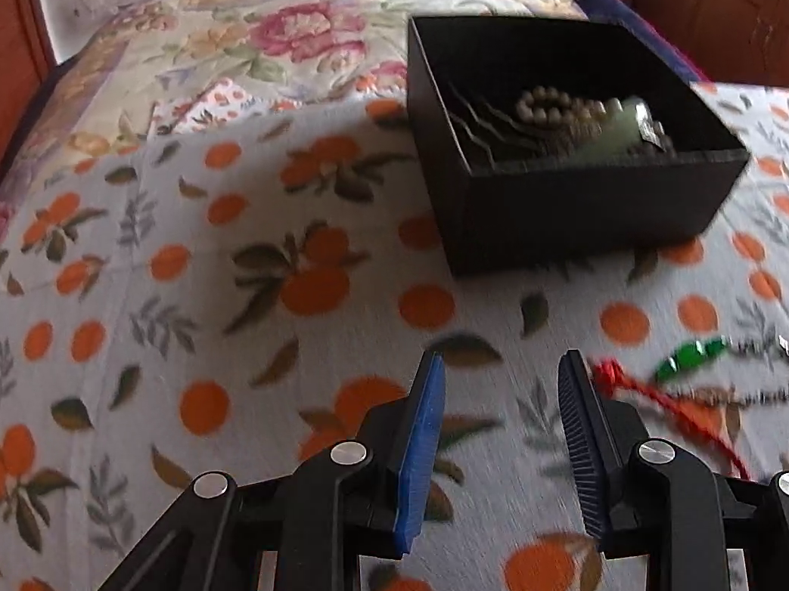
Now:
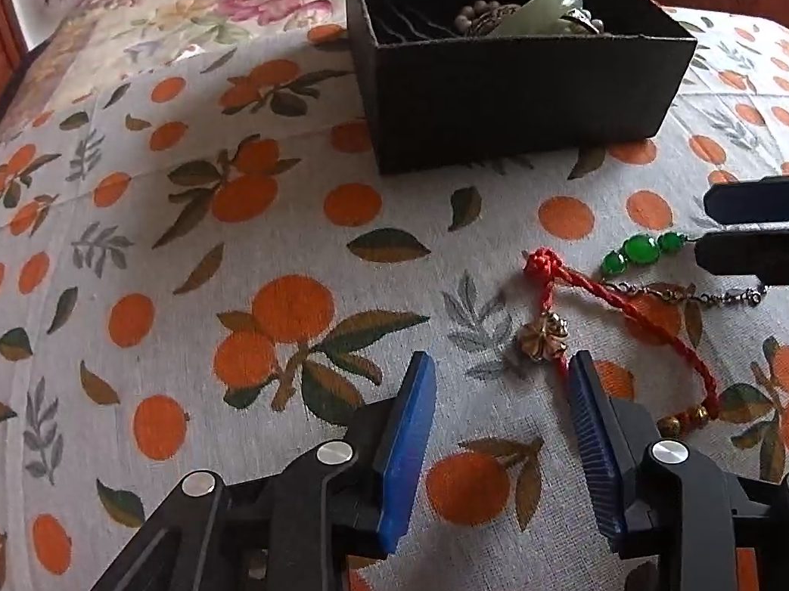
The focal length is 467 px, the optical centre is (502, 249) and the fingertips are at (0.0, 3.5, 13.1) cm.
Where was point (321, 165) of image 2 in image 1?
[392, 262]
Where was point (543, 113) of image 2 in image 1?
[610, 226]
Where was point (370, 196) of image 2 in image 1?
[443, 299]
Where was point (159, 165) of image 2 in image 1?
[221, 244]
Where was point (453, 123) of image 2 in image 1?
[529, 237]
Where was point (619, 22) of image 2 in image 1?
[680, 130]
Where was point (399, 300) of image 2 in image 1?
[475, 404]
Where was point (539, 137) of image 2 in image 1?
[600, 242]
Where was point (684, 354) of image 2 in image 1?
[724, 451]
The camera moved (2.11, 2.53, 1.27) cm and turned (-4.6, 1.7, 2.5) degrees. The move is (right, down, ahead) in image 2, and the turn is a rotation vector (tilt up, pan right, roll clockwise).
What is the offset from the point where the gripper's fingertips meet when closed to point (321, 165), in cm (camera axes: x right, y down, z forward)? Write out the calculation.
Match in image 1: (392, 262)
Lens distortion: too large to triangulate
Depth ≈ 17.1 cm
Right of the camera ≈ -7.1 cm
Down from the camera ≈ -3.3 cm
From the fingertips = (right, down, depth) - fingertips = (-7.1, -3.3, 17.1) - (0.0, 3.5, 13.1) = (-7.1, -6.8, 4.0) cm
Between the fingers? no
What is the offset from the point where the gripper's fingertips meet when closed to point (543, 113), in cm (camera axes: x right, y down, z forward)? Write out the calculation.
Match in image 1: (610, 226)
Lens distortion: small
Without the rotation = (610, 226) rotated by (4.6, -1.7, -2.5) degrees = (594, 184)
Shift in y = 184 - 113 = 71 px
Pixels from centre = 184 - 249 = -65 px
Depth = (focal length × move down - pixels from centre × move ahead) / shift = (467 × 2.53 - (-65) × 1.27) / 71 = (1181.51 - (-82.55)) / 71 = 1264.06 / 71 = 17.8 cm
Right of the camera ≈ 1.6 cm
Down from the camera ≈ -5.3 cm
From the fingertips = (right, down, depth) - fingertips = (1.6, -5.3, 17.8) - (0.0, 3.5, 13.1) = (1.6, -8.8, 4.7) cm
Between the fingers? no
